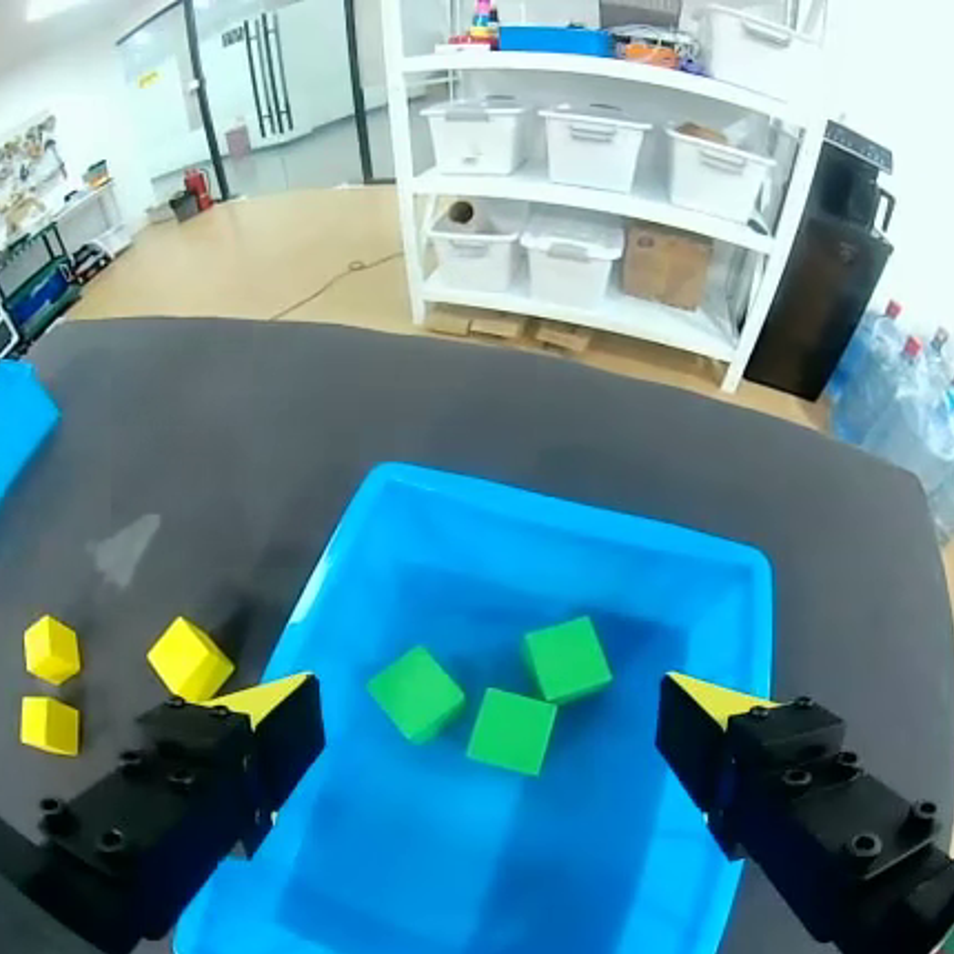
Does the green cubes surpass 0.7 in in width?
Yes

